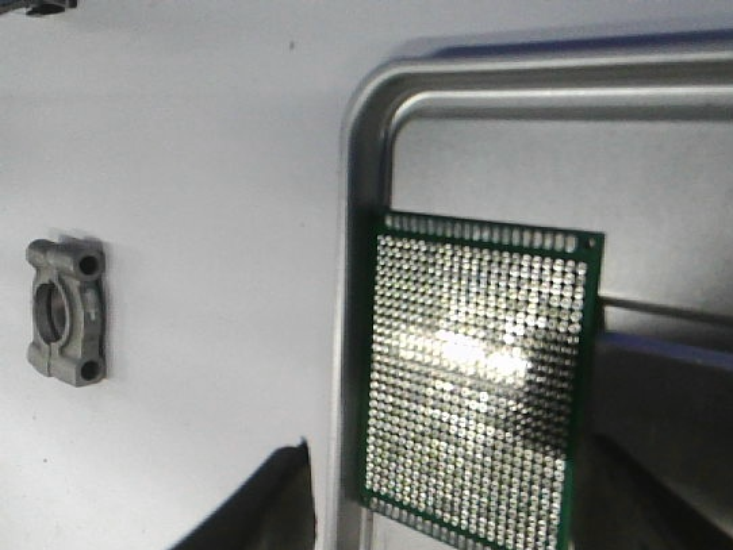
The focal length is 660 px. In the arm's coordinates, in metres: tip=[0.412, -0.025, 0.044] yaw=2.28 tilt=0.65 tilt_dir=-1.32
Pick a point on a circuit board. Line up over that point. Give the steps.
Circuit board: pixel (474, 407)
Going straight down, the gripper lands at: (537, 440)
Offset right in the image: about -0.017 m
Offset up in the image: about 0.005 m
Image right, in the arm's axes = (cos(yaw), sin(yaw)) = (cos(2.28), sin(2.28)) = (-0.651, 0.759)
Image up, in the arm's axes = (-sin(yaw), cos(yaw)) = (-0.759, -0.651)
Move = offset right * image right + offset up * image up = -0.017 * (-0.651, 0.759) + 0.005 * (-0.759, -0.651) = (0.007, -0.016) m
New position = tip + move = (0.412, -0.025) + (0.007, -0.016) = (0.419, -0.041) m
Distance to move = sqrt(0.007^2 + (-0.016)^2) = 0.017 m
Lined up to begin with (within 0.02 m)? 0.017 < 0.02, so yes
